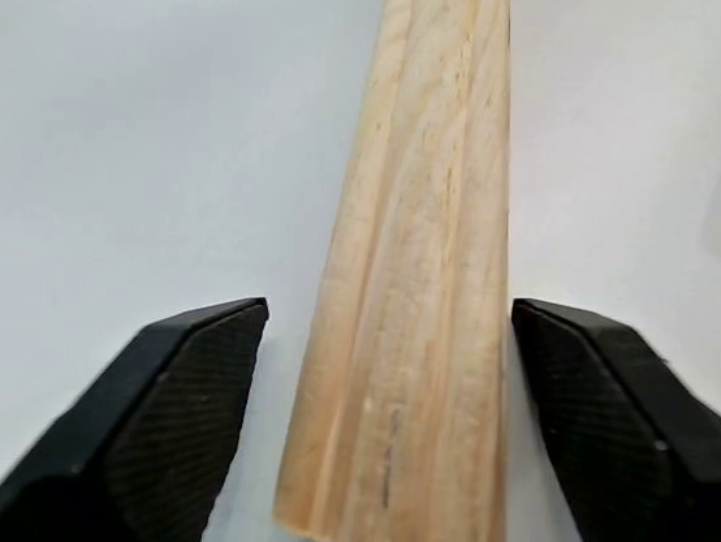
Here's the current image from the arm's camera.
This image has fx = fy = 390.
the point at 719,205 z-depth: 93mm
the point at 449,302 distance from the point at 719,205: 76mm
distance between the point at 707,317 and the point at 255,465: 104mm
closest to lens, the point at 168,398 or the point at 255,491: The point at 168,398
